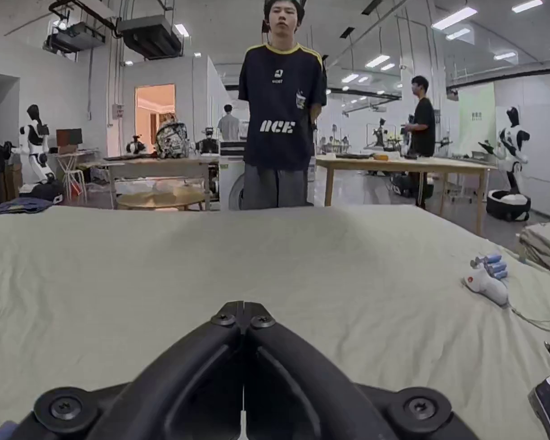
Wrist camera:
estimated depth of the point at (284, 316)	0.42m.
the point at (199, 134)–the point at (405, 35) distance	6.22m.
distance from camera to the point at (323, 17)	6.69m.
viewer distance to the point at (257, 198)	1.36m.
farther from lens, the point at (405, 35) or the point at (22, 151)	The point at (405, 35).
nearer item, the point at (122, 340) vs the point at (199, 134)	The point at (122, 340).
